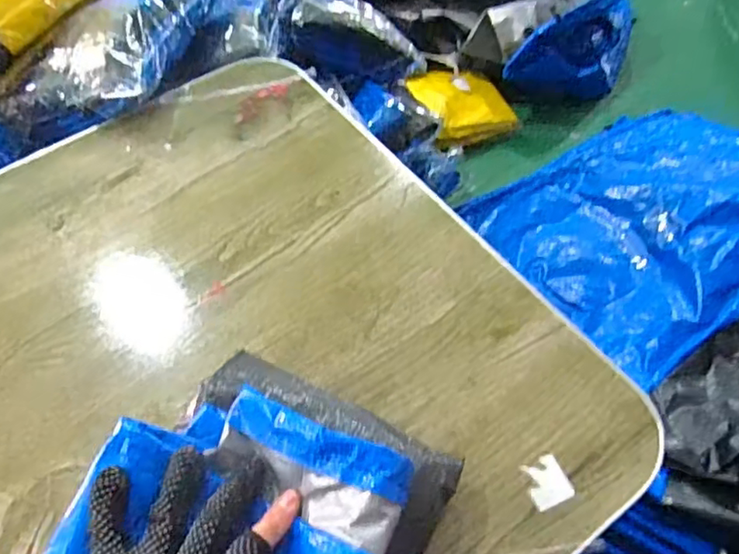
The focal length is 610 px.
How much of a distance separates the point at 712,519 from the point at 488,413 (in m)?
0.421

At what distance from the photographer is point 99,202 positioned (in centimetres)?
60.2

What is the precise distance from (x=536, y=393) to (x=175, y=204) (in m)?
0.377

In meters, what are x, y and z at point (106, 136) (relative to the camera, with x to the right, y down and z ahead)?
(-0.274, -0.145, 0.658)

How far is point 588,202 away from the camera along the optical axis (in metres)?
1.061

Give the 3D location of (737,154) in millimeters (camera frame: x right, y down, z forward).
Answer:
(629, -209, 1037)

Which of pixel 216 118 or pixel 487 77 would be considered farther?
pixel 487 77

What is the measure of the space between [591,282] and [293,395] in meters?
0.689

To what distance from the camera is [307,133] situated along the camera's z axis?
639 millimetres

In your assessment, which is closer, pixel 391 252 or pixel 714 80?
pixel 391 252

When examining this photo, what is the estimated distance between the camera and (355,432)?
1.377ft

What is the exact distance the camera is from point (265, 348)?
1.635 ft

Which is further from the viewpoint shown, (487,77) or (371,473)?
(487,77)

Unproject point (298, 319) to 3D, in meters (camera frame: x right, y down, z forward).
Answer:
(-0.060, 0.036, 0.518)

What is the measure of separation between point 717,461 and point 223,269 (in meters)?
0.620

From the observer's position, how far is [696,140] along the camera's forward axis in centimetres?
109.2

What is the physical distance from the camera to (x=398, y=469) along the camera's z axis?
1.182ft

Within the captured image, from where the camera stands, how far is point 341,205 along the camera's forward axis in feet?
1.923

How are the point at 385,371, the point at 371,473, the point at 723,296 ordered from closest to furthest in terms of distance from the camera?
the point at 371,473
the point at 385,371
the point at 723,296

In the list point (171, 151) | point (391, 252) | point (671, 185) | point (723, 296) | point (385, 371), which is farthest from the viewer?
point (671, 185)

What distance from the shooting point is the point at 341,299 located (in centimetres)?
52.9

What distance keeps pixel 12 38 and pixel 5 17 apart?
0.068 ft

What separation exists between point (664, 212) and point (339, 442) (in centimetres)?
82.4
